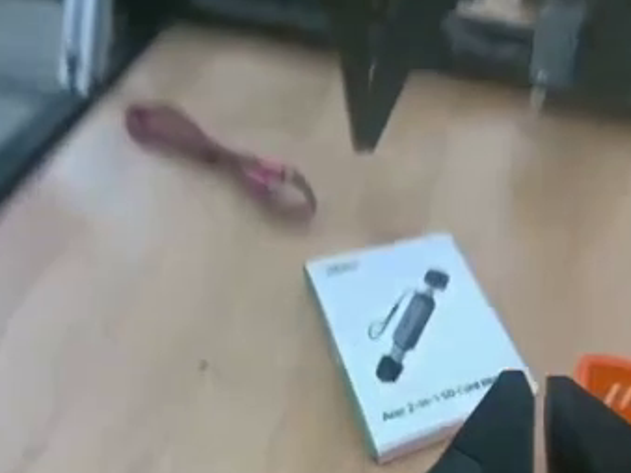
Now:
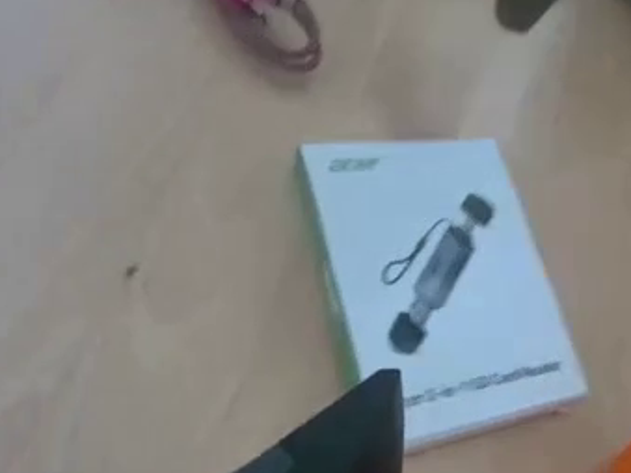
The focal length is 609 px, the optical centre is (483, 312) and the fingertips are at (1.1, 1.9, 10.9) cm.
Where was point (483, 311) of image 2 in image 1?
[446, 345]
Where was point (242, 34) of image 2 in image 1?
[263, 205]
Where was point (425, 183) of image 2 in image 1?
[395, 269]
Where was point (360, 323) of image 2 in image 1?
[354, 368]
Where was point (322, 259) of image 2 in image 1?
[326, 333]
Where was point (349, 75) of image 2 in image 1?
[338, 215]
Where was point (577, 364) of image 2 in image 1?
[526, 369]
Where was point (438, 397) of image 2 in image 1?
[416, 408]
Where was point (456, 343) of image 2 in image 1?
[427, 369]
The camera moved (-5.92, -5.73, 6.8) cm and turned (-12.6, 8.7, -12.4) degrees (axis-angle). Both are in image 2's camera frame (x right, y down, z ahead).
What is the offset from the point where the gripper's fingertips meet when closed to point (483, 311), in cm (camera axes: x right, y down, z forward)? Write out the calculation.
Match in image 1: (446, 345)
Lens distortion: small
Without the rotation = (446, 345) rotated by (12.6, -8.7, 12.4) degrees = (359, 191)
Disparity in x = 359 - 483 = -124 px
Pixels from centre = 359 - 483 = -124 px
Depth = (focal length · move right - pixels from centre · move ahead) / disparity = (609 · (-5.92) - (-124) · 6.8) / (-124) = (-3605.28 - (-843.2)) / (-124) = -2762.08 / (-124) = 22.3 cm
Right of the camera = (x - centre x) · depth / focal length = (483 - 483) · 22.3 / 609 = 0.0 cm
Down from the camera = (y - centre y) · depth / focal length = (311 - 312) · 22.3 / 609 = 0.0 cm
Offset = (right, down, depth) - fingertips = (0.0, 0.0, 22.3) - (1.1, 1.9, 10.9) = (-1.1, -1.9, 11.4) cm
Between the fingers? no
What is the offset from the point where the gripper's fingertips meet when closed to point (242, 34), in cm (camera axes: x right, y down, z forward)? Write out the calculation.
Match in image 1: (263, 205)
Lens distortion: small
Without the rotation = (263, 205) rotated by (12.6, -8.7, 12.4) degrees = (178, -18)
Disparity in x = 178 - 242 = -64 px
Pixels from centre = 178 - 483 = -305 px
Depth = (focal length · move right - pixels from centre · move ahead) / disparity = (609 · (-5.92) - (-305) · 6.8) / (-64) = (-3605.28 - (-2074)) / (-64) = -1531.28 / (-64) = 23.9 cm
Right of the camera = (x - centre x) · depth / focal length = (242 - 483) · 23.9 / 609 = -9.5 cm
Down from the camera = (y - centre y) · depth / focal length = (34 - 312) · 23.9 / 609 = -10.9 cm
Offset = (right, down, depth) - fingertips = (-9.5, -10.9, 23.9) - (1.1, 1.9, 10.9) = (-10.6, -12.8, 13.0) cm
Between the fingers? no
